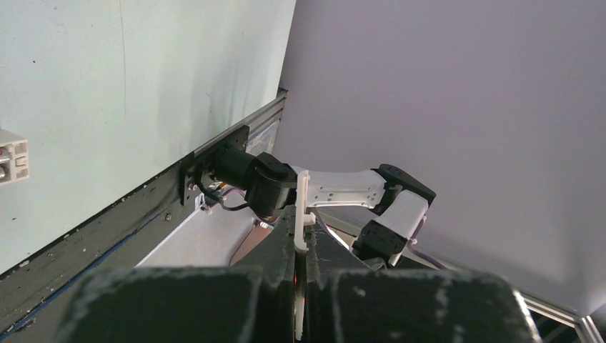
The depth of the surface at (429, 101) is 67.4 centimetres.
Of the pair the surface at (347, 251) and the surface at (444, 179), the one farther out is the surface at (444, 179).
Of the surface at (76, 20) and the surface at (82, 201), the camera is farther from the surface at (82, 201).
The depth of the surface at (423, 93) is 67.1 centimetres.
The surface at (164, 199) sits 41.8 centimetres from the camera.
